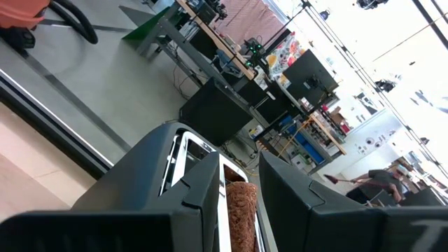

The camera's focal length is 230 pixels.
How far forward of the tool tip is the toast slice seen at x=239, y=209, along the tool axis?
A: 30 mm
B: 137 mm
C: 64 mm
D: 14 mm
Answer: C: 64 mm
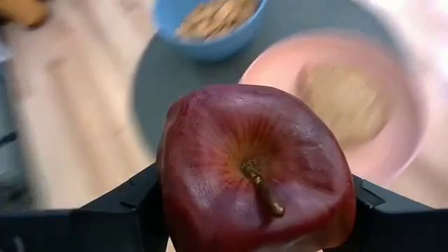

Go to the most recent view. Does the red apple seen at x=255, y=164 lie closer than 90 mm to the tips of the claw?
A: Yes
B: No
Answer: A: Yes
